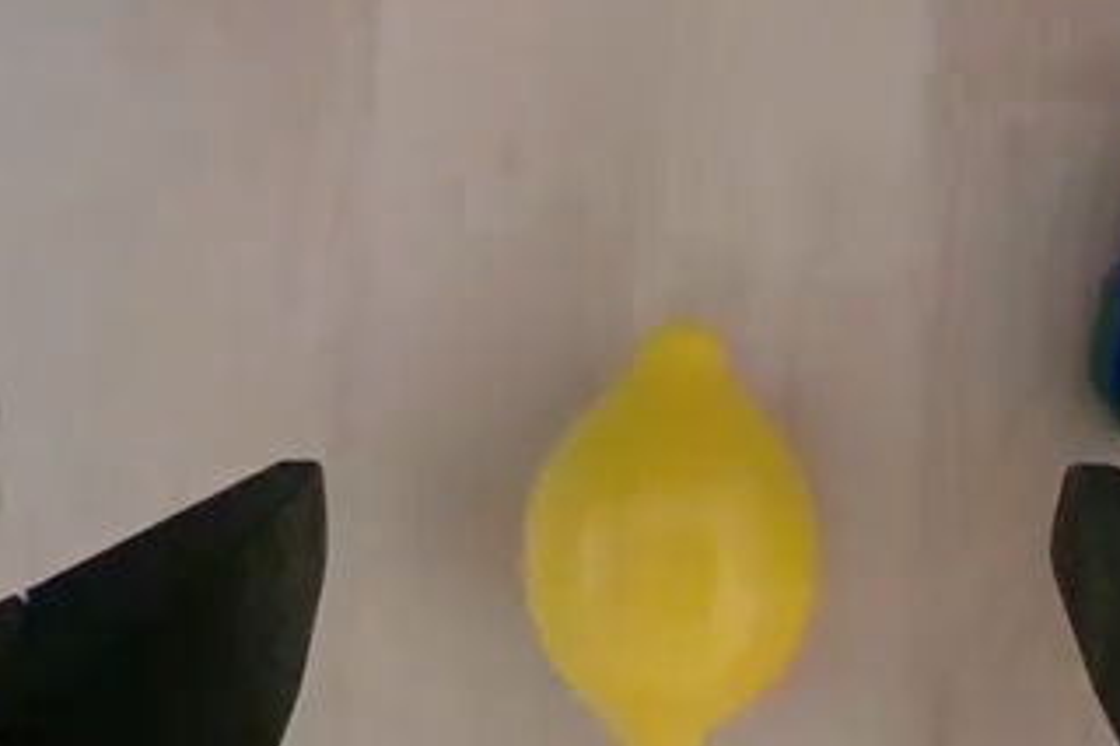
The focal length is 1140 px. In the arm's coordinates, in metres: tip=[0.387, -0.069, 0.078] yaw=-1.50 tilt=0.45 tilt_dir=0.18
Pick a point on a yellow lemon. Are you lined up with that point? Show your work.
Yellow lemon: pixel (663, 551)
Spot straight below the gripper: (654, 496)
Error right in the image ≈ 0.001 m
Error up in the image ≈ -0.007 m
Image right, in the arm's axes = (cos(yaw), sin(yaw)) = (cos(-1.50), sin(-1.50)) = (0.071, -0.997)
Image up, in the arm's axes = (-sin(yaw), cos(yaw)) = (0.997, 0.071)
Move = error right · image right + error up · image up = 0.001 · (0.071, -0.997) + (-0.007) · (0.997, 0.071) = (-0.007, -0.001) m
New position = tip + move = (0.387, -0.069) + (-0.007, -0.001) = (0.380, -0.070) m
Length of the move = √((-0.007)² + (-0.001)²) = 0.007 m
Lined up (within 0.02 m)? 0.007 < 0.02, so yes
